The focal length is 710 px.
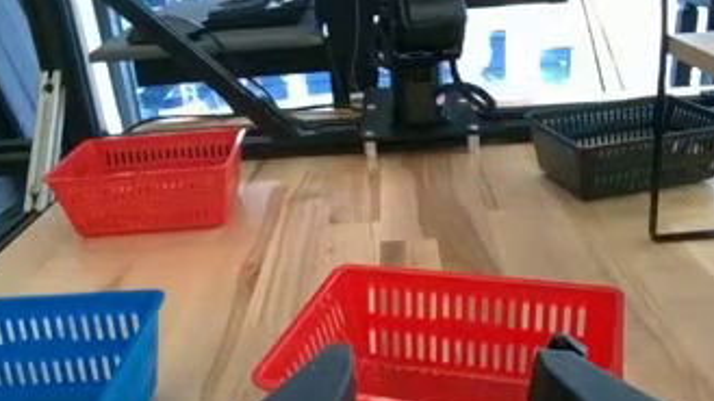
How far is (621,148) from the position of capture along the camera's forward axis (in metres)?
0.564

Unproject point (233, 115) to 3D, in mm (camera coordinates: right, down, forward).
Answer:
(-134, -91, 781)

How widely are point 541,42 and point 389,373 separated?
282.7cm

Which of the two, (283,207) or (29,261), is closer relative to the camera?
(29,261)

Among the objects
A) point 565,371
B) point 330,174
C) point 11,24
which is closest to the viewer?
point 565,371

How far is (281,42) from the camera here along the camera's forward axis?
1096mm

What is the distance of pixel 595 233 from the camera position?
1.733 ft

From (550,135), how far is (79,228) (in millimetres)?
405

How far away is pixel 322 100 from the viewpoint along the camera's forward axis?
1131 mm

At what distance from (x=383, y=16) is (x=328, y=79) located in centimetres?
40.9

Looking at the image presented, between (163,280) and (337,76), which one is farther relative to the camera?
(337,76)

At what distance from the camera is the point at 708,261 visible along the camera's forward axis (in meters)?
0.475

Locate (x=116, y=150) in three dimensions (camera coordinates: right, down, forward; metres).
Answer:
(-0.215, -0.044, 0.640)

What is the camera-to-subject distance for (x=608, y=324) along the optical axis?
1.093ft

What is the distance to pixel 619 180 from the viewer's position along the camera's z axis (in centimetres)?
58.1

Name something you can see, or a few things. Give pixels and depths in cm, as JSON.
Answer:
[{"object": "red basket", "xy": [454, 380], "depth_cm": 37.2}]

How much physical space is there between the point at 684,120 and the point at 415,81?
257mm

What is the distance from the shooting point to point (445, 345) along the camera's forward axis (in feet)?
1.239
